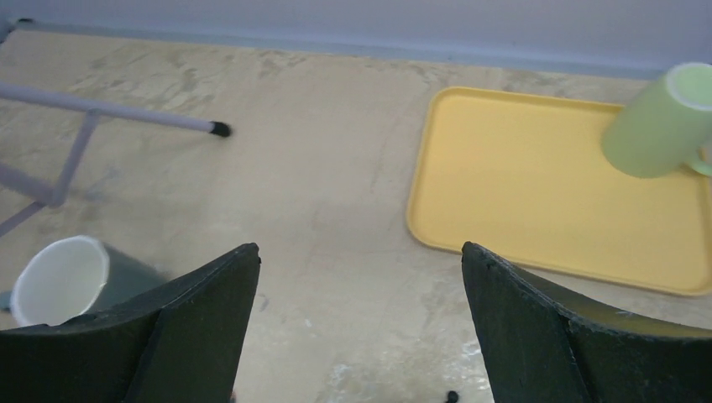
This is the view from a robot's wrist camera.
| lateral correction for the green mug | right |
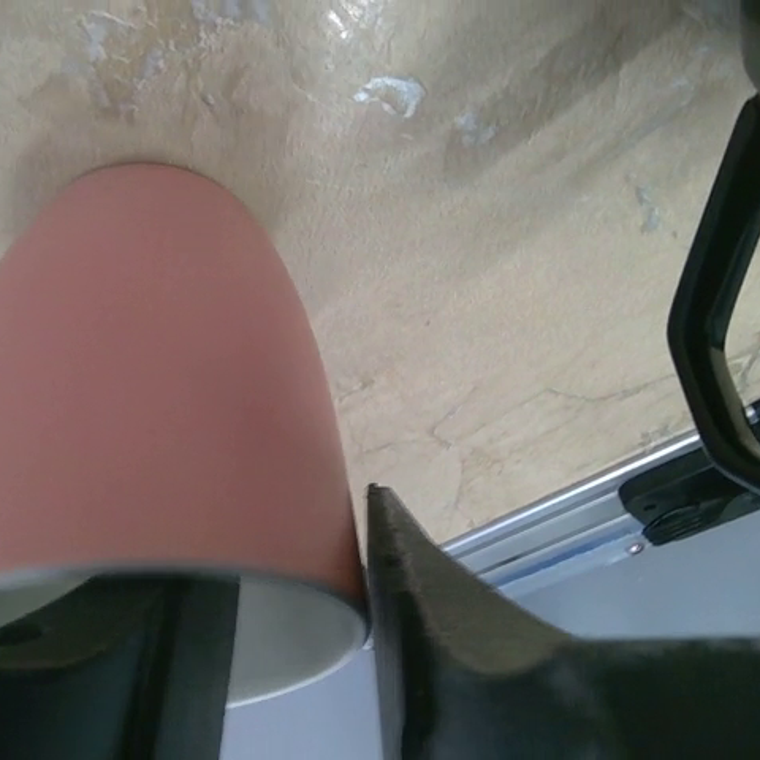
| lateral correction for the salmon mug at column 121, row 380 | left |
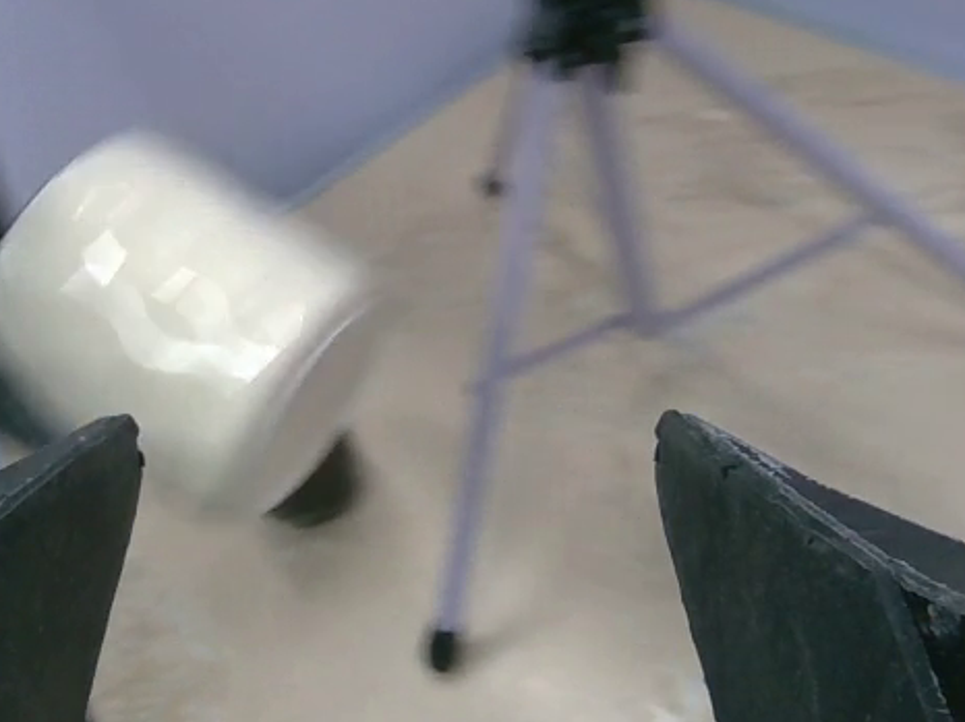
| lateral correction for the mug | left |
